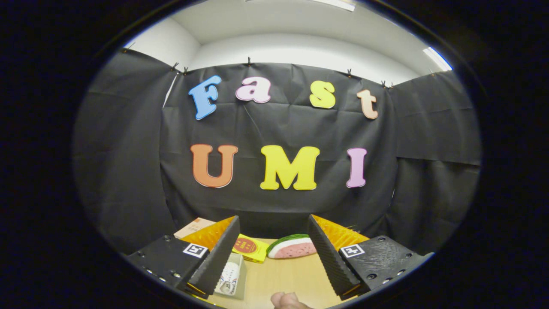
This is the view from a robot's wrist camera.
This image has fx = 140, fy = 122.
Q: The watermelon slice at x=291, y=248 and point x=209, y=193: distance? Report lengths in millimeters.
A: 618 mm
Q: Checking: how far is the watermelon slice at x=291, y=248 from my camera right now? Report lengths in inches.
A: 20.8 in
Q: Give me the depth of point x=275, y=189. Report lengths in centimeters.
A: 80.4 cm
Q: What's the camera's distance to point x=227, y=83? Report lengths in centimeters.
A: 79.6 cm
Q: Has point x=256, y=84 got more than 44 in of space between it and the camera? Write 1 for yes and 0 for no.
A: 0
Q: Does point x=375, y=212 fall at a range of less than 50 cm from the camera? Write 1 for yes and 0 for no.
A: 0
